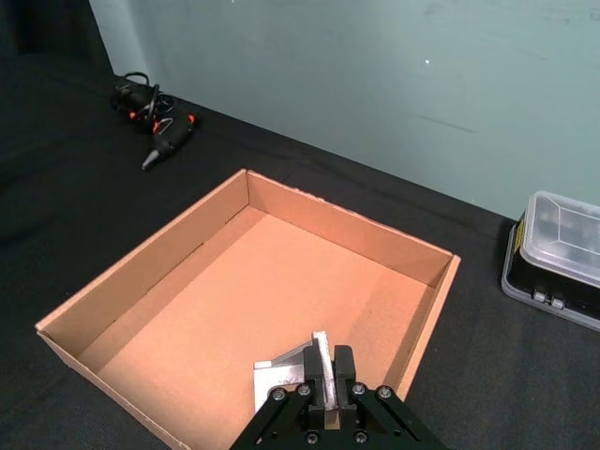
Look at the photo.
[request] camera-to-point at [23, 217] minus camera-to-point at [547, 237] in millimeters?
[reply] 64
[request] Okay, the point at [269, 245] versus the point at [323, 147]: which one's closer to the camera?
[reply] point at [269, 245]
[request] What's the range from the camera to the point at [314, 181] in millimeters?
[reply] 397
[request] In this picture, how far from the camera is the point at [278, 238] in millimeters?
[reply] 330
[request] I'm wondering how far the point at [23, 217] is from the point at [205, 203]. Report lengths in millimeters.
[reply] 181
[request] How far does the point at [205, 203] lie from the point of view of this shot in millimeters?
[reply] 306
